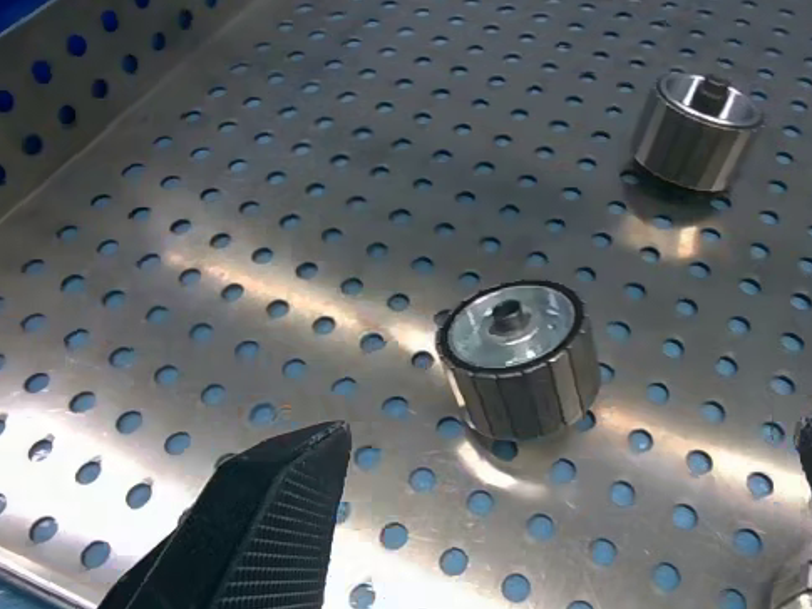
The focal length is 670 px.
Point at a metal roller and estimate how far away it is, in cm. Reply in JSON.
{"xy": [514, 343], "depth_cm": 15.9}
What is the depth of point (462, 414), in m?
0.172
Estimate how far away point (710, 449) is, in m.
0.179
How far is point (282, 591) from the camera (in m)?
0.075
